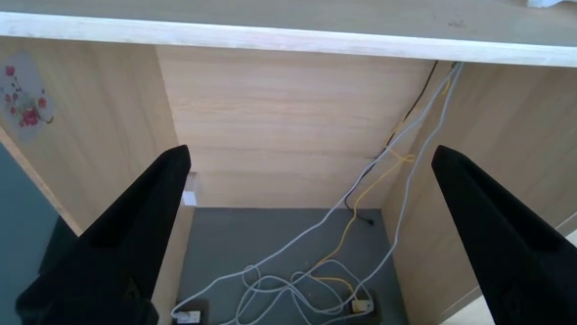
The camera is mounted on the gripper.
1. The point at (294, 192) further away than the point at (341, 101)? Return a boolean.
True
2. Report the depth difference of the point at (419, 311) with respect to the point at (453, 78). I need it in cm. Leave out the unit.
17.2
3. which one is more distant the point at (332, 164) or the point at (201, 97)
point at (332, 164)
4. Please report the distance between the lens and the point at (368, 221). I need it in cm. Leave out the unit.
132.1
